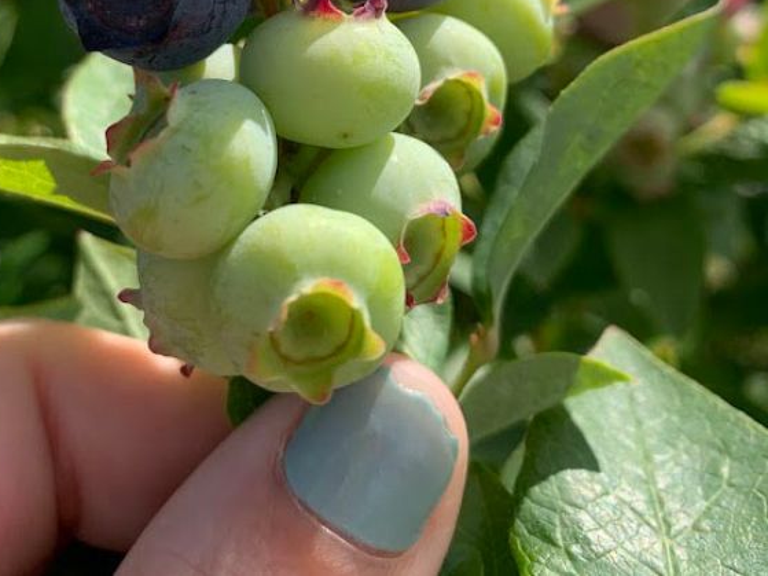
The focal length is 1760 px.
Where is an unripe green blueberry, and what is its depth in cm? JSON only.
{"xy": [308, 300], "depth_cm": 11.8}
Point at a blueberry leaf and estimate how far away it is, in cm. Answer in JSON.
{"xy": [574, 146], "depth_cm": 14.3}
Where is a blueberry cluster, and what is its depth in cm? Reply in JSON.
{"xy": [268, 87], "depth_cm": 12.6}
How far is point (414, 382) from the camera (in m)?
0.135
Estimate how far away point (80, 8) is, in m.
0.124
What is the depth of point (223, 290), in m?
0.121
